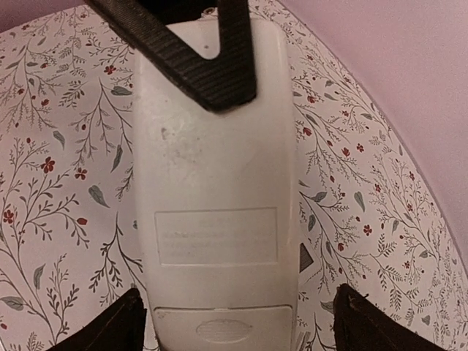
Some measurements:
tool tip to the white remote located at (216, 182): 5.4 centimetres
